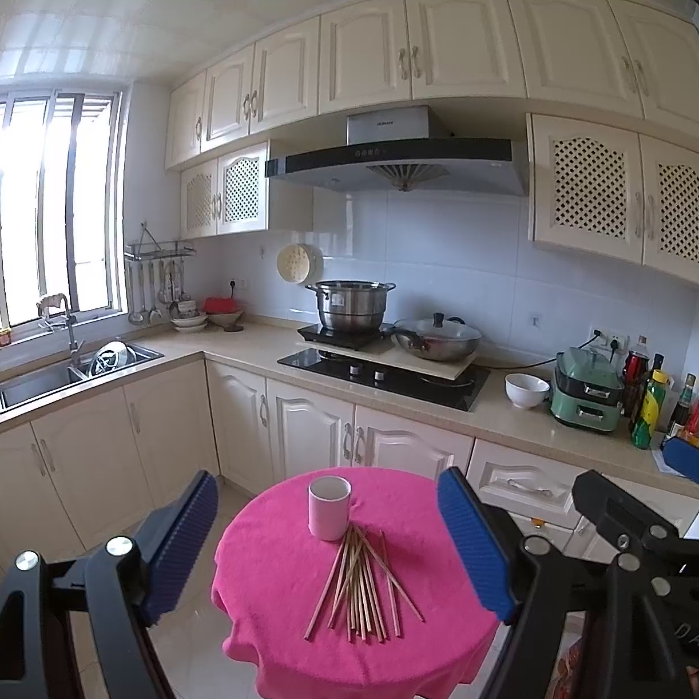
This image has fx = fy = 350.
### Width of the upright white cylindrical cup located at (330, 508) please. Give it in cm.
7.7 cm

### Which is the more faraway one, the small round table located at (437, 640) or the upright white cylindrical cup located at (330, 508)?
The upright white cylindrical cup

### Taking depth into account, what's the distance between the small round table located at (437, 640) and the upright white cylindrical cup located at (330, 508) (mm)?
309 mm

